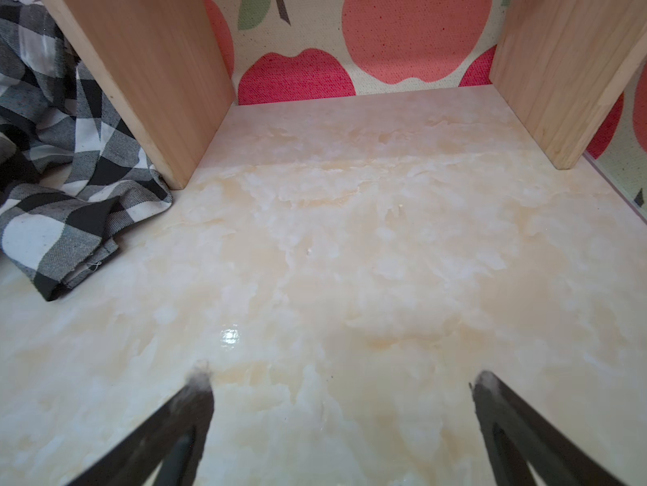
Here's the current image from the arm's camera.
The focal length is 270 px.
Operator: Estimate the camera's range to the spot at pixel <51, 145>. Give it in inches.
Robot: 13.0 in
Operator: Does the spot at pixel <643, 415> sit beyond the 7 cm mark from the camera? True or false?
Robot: true
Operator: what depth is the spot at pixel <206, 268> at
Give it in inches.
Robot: 9.0 in
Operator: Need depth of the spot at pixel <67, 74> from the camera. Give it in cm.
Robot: 32.4 cm
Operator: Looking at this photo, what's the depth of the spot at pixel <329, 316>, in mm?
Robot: 191 mm
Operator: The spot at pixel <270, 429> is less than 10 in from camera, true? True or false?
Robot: true
